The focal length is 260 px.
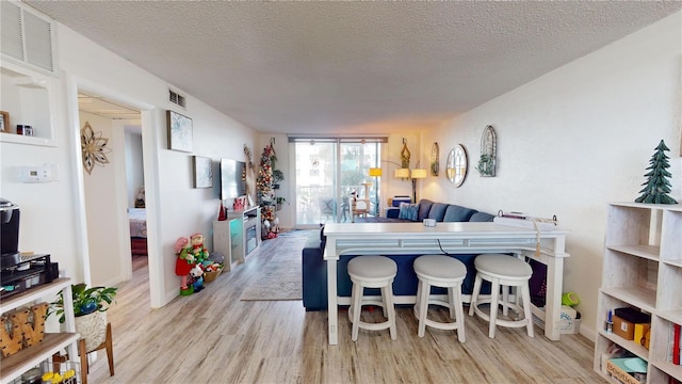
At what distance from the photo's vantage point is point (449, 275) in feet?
6.70

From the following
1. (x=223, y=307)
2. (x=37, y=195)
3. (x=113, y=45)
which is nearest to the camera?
(x=37, y=195)

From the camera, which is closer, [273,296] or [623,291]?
[623,291]

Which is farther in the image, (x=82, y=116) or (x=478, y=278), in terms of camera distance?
(x=82, y=116)

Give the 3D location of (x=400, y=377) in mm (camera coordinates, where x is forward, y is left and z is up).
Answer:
(1775, -404, -1263)

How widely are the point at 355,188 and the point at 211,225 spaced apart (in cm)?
361

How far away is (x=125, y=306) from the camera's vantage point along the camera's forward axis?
2.75 m

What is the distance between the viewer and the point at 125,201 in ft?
11.2

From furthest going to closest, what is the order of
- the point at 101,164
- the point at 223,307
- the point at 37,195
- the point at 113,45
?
1. the point at 101,164
2. the point at 223,307
3. the point at 113,45
4. the point at 37,195

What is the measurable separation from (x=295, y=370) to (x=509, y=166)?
3161 mm

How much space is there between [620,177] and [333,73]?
2.49 meters

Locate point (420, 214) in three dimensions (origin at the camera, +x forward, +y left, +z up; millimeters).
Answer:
(5043, -1540, -445)

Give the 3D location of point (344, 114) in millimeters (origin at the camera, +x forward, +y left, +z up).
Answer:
(4219, -61, 1254)

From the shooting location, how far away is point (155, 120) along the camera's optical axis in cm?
268

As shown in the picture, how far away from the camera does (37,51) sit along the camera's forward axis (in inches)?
63.7

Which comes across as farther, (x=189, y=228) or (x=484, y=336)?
(x=189, y=228)

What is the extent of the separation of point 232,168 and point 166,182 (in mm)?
1543

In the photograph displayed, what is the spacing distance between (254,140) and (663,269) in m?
6.21

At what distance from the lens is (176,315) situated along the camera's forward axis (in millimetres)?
2590

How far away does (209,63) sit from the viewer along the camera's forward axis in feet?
7.51

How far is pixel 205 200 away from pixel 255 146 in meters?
2.77

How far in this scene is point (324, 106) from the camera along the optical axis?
369cm

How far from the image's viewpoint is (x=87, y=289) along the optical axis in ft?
5.97
